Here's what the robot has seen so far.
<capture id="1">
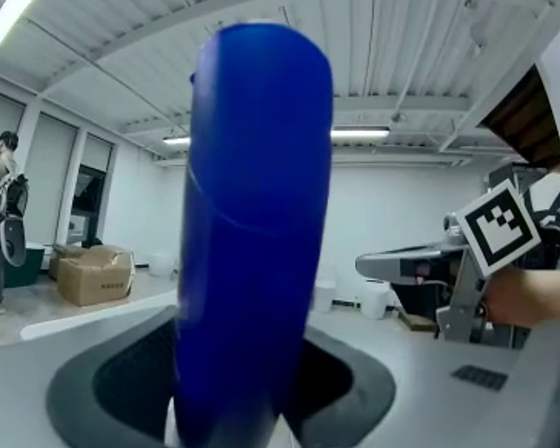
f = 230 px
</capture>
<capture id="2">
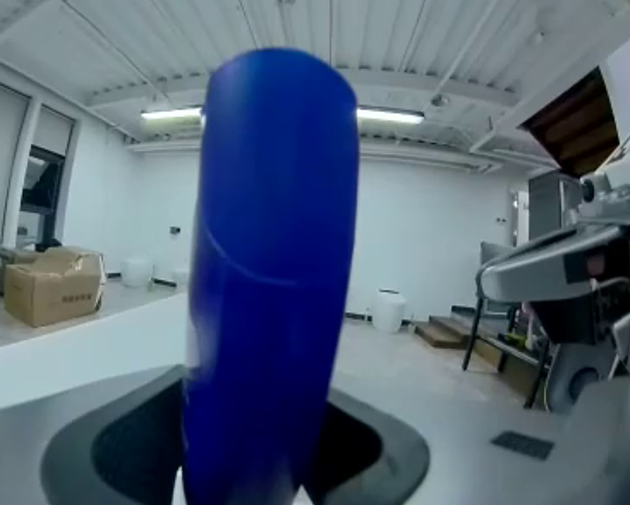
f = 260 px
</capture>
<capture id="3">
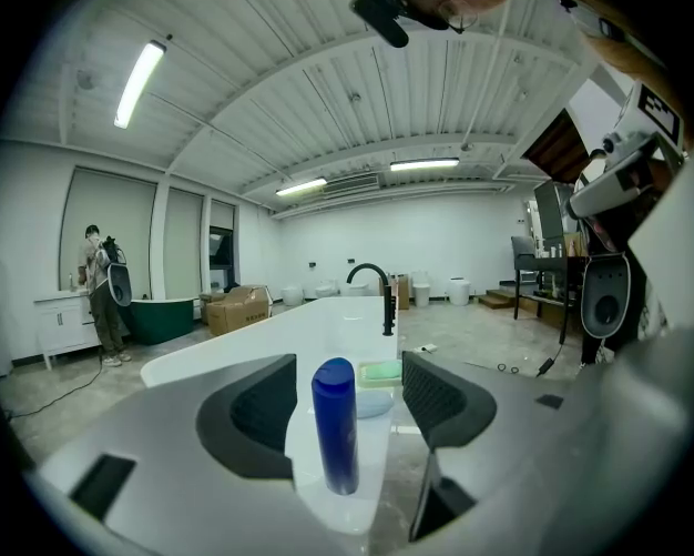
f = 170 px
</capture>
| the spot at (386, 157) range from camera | 265 cm |
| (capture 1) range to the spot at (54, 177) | 253 cm |
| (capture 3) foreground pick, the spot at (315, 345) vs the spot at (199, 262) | the spot at (315, 345) |
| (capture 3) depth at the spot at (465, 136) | 179 cm |
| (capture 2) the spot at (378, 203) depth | 411 cm |
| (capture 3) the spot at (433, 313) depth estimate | 270 cm |
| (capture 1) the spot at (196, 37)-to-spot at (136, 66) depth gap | 27 cm |
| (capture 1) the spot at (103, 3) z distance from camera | 105 cm |
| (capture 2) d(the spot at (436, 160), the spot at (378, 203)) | 111 cm |
